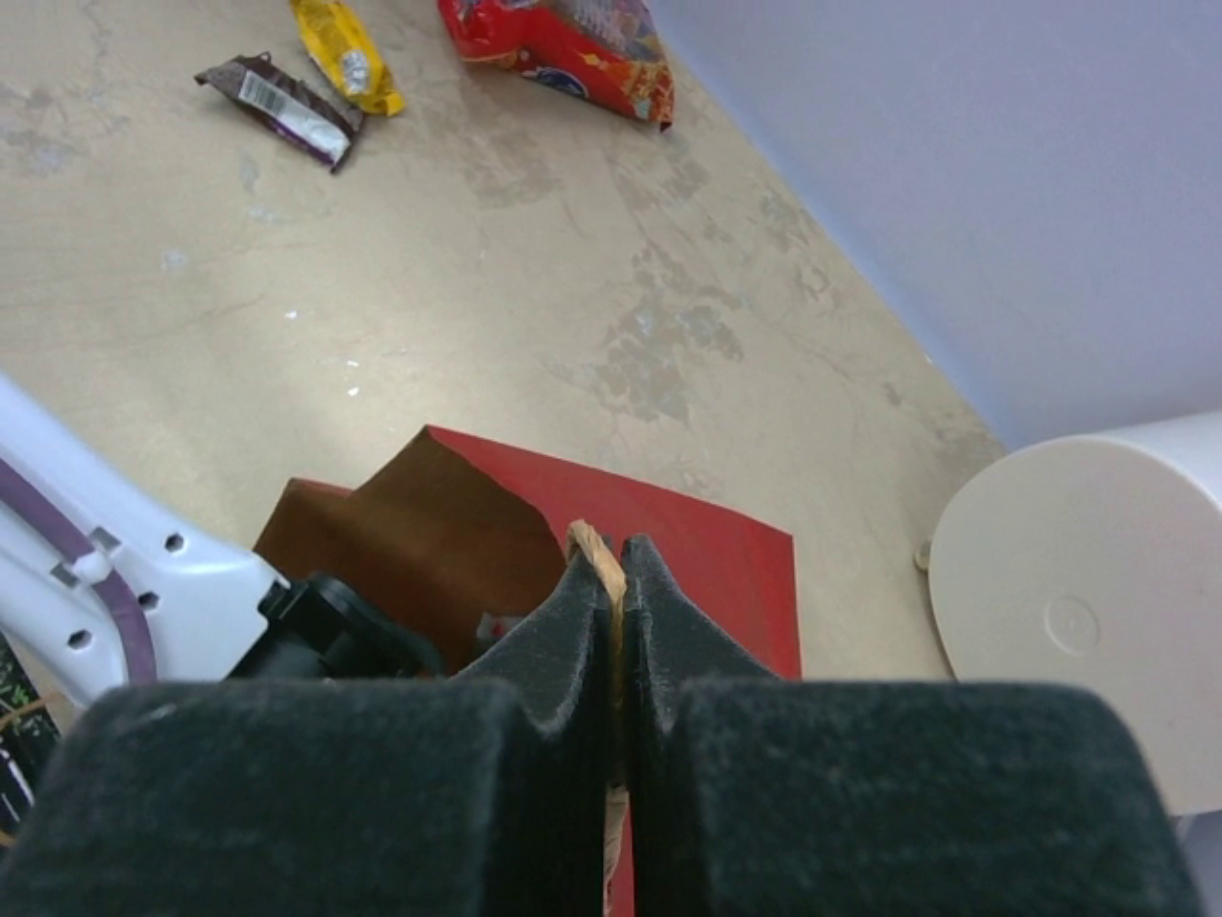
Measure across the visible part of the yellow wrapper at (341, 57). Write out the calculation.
Real size: about 4.5 cm
Edges: (321, 70), (370, 40)
Apparent size = sqrt((370 - 321)^2 + (70 - 40)^2) = 57 px
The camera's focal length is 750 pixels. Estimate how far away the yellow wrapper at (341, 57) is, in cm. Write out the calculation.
Depth = focal length * real size / apparent size = 750 * 4.5 / 57 = 59.2 cm
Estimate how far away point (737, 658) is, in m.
0.085
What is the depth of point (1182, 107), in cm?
49.8
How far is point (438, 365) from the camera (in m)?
0.536
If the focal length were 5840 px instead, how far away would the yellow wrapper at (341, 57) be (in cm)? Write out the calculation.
Depth = focal length * real size / apparent size = 5840 * 4.5 / 57 = 461.1 cm
